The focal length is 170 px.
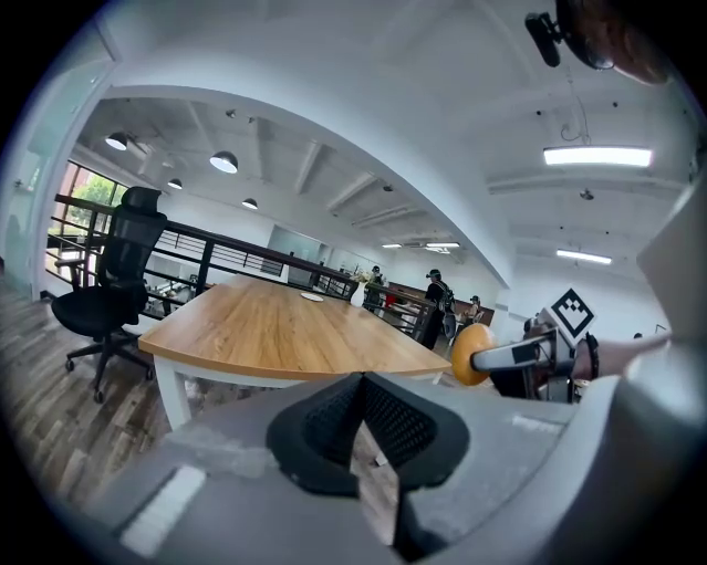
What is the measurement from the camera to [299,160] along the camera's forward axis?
3.490 metres

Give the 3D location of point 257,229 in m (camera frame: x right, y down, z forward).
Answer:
(-3.179, -1.766, 4.965)

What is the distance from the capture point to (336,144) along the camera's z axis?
1.315 m

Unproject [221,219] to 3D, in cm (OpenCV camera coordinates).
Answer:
(-418.5, -202.4, 435.3)

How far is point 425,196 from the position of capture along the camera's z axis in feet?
5.627

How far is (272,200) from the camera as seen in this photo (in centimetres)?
493.8

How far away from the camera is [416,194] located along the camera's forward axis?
1721 mm

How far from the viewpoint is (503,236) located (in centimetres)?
298.1

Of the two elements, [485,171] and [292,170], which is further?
[292,170]

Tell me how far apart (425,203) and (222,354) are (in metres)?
2.238

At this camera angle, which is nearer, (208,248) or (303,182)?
(208,248)

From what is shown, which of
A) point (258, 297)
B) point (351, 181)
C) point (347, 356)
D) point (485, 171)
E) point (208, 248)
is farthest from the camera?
point (351, 181)

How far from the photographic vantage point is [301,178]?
4084 mm

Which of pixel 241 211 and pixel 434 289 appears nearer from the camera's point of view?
pixel 434 289

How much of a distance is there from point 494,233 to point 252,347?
4069 millimetres

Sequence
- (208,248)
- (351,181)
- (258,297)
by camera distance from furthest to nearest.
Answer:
(351,181) → (208,248) → (258,297)

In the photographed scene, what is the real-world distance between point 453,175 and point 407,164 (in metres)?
0.957

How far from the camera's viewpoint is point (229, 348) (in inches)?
13.50

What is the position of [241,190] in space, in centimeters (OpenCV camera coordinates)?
(-357.7, -295.7, 440.4)

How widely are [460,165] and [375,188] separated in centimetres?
208.9

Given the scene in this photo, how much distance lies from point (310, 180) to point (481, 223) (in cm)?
433.7

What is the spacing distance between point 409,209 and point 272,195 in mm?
4345

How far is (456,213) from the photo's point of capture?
2029 millimetres
